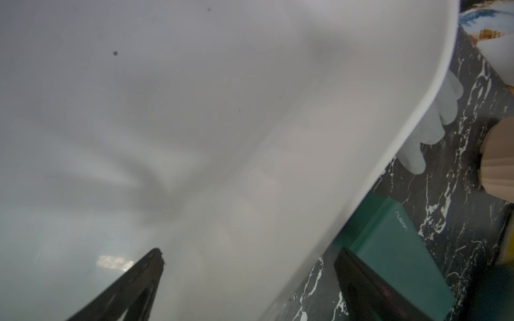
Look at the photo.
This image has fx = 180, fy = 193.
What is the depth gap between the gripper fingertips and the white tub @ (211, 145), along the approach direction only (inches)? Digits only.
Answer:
1.9
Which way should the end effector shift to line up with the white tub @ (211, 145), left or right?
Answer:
left
